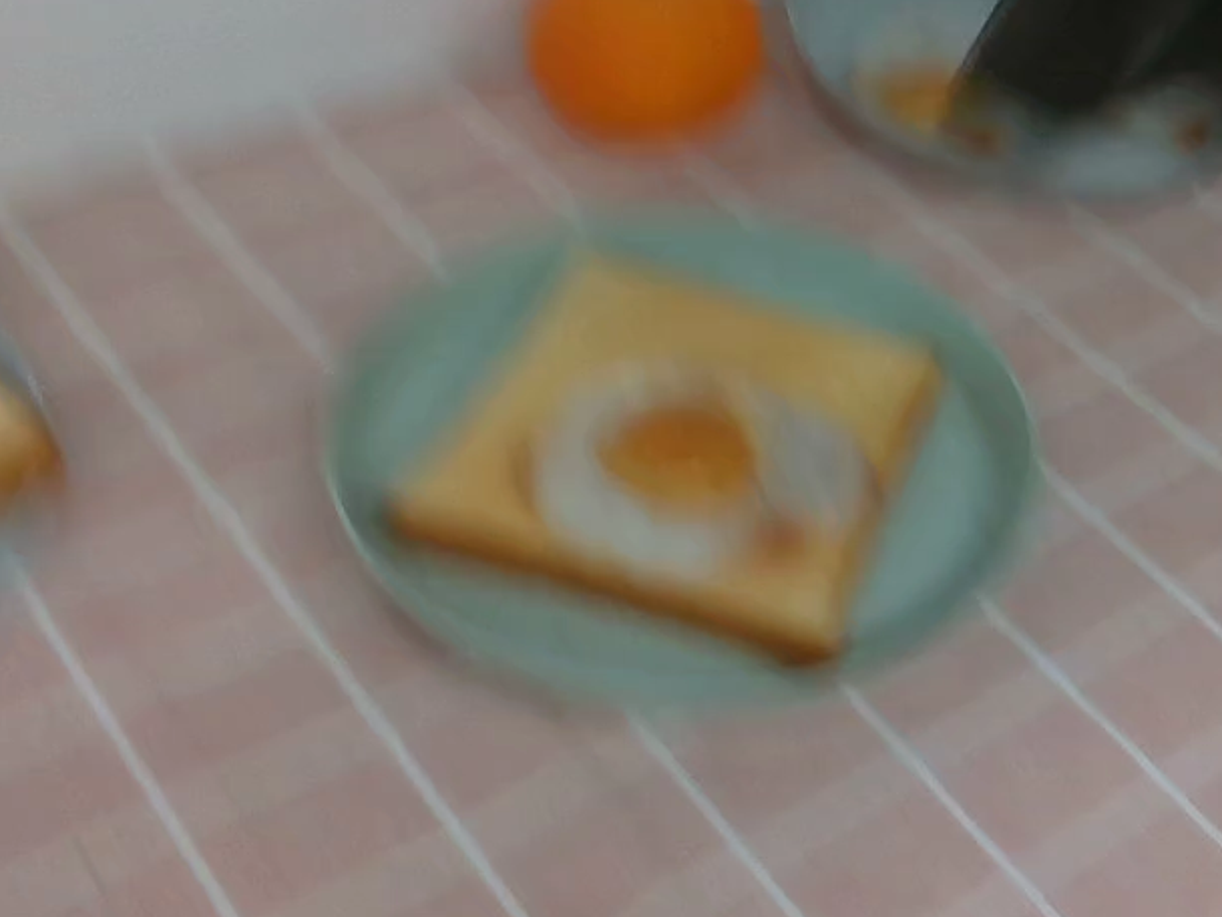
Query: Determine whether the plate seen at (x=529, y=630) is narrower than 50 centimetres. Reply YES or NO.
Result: YES
